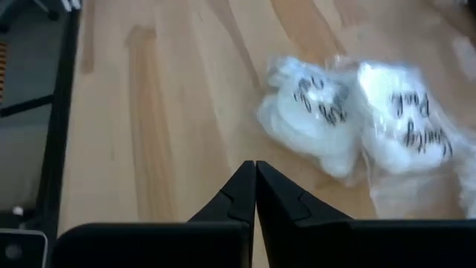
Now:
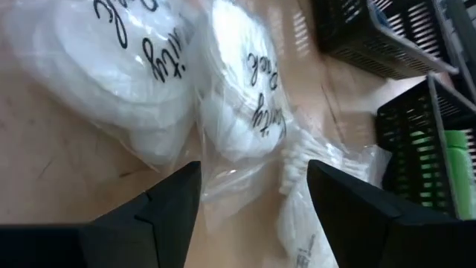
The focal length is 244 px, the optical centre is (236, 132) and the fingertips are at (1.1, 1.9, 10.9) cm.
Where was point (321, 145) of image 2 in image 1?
out of view
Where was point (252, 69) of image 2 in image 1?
[397, 106]
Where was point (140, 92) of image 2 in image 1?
[322, 134]
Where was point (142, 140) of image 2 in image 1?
[328, 162]
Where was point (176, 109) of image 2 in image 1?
[345, 141]
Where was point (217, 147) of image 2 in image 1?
[376, 162]
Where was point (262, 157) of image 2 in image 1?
[428, 171]
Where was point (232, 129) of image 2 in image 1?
[385, 148]
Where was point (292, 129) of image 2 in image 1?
[461, 147]
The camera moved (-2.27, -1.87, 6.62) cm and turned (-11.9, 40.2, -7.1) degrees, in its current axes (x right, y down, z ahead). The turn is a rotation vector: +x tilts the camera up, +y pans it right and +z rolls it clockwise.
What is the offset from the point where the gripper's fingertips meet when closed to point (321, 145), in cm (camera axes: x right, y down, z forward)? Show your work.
In image 1: out of view, so can't triangulate
Depth ≈ 15.5 cm
Right of the camera = (x - centre x) * depth / focal length = (321 - 236) * 15.5 / 244 = 5.4 cm
Down from the camera = (y - centre y) * depth / focal length = (145 - 132) * 15.5 / 244 = 0.8 cm
From the fingertips = (right, down, depth) - fingertips = (5.4, 0.8, 15.5) - (1.1, 1.9, 10.9) = (4.3, -1.1, 4.6) cm
Between the fingers? no
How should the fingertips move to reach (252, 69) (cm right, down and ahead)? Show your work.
In image 1: (397, 106)
Lens distortion: small
With the camera's turn undone = (397, 106) rotated by (11.9, -40.2, 7.1) degrees = (213, 68)
Shift in x = 213 - 252 = -39 px
Pixels from centre = 213 - 236 = -23 px
Depth = (focal length * move right - pixels from centre * move ahead) / shift = (244 * (-2.27) - (-23) * 6.62) / (-39) = (-553.88 - (-152.26)) / (-39) = -401.62 / (-39) = 10.3 cm
Right of the camera = (x - centre x) * depth / focal length = (252 - 236) * 10.3 / 244 = 0.7 cm
Down from the camera = (y - centre y) * depth / focal length = (69 - 132) * 10.3 / 244 = -2.7 cm
From the fingertips = (right, down, depth) - fingertips = (0.7, -2.7, 10.3) - (1.1, 1.9, 10.9) = (-0.4, -4.6, -0.6) cm
Between the fingers? no
